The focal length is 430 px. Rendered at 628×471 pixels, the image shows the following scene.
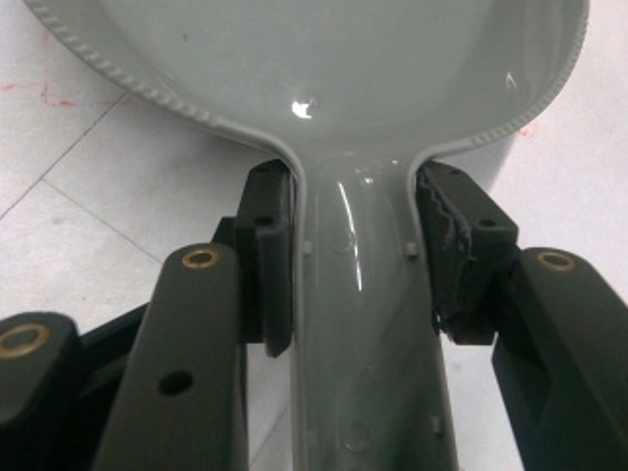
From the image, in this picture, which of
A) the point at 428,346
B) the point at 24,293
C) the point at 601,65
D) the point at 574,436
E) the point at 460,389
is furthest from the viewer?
the point at 601,65

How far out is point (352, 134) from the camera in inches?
4.80

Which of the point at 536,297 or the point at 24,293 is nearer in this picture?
the point at 536,297

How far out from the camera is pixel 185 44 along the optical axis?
120 mm

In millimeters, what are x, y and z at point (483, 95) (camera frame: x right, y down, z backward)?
(50, -41, -123)

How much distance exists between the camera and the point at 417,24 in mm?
142

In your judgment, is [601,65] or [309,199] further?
[601,65]

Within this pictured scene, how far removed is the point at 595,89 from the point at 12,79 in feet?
0.70

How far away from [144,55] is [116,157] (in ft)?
0.10

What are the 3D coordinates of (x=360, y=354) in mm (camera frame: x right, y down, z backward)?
(9, 24, -85)

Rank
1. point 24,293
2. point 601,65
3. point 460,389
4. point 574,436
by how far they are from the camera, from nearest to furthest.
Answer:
point 574,436
point 24,293
point 460,389
point 601,65

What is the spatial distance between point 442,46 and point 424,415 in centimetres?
11.8

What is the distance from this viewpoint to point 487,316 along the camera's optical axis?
8.2cm

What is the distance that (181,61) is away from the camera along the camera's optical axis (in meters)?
0.12

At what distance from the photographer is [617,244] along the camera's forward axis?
16.0 cm

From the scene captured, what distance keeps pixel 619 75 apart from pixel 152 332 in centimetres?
21.3

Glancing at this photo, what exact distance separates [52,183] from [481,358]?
140 millimetres

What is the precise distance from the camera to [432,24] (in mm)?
143

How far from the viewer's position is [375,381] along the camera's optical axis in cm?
8.3

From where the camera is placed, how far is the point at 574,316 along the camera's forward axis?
0.202ft

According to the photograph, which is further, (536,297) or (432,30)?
(432,30)

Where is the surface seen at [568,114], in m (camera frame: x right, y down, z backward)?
(0.103, -0.049, -0.168)

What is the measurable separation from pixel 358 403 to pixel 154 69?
0.311ft
